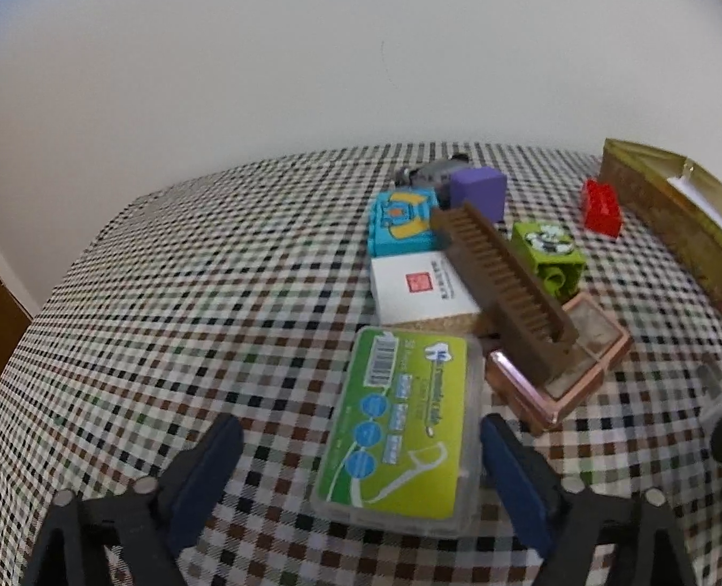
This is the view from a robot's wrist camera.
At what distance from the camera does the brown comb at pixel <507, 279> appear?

around 0.129 meters

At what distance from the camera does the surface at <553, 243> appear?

around 0.151 meters

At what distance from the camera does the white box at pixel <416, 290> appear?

around 0.144 meters

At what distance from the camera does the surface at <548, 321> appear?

around 0.113 meters

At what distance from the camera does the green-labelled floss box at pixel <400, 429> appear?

around 0.100 meters

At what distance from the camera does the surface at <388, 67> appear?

around 0.321 meters

